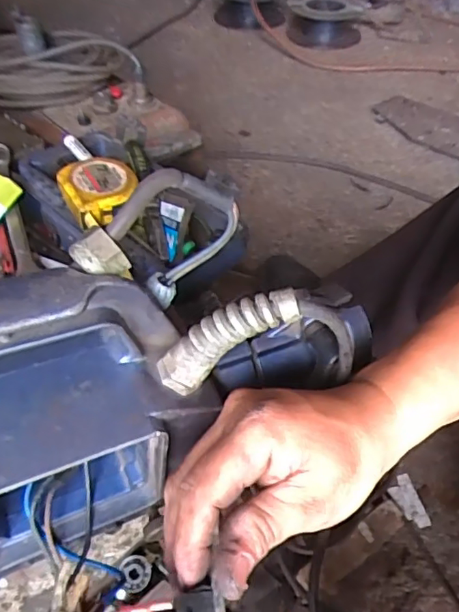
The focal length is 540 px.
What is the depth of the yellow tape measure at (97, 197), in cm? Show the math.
Endpoints: (56, 183), (138, 183)
True span ≈ 8.4 cm
Span in the image = 138 − 56 = 82 px
Depth = focal length × true span ÷ span in the image = 540 × 8.4 ÷ 82 = 55.3 cm
